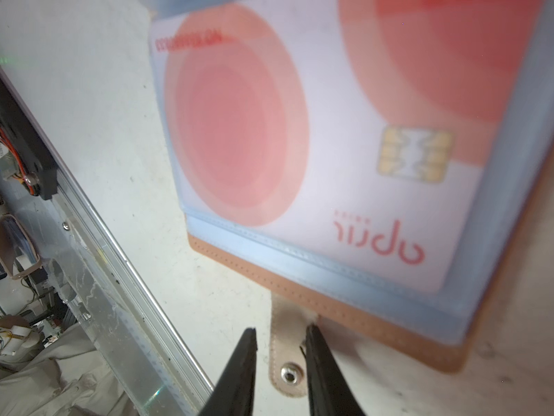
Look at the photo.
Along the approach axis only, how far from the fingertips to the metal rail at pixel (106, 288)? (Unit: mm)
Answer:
About 130 millimeters.
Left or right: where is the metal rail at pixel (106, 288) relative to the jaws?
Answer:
Left, that's it.
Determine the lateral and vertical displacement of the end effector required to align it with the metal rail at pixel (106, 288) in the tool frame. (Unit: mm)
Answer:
Move the gripper 188 millimeters to the left and 100 millimeters down.
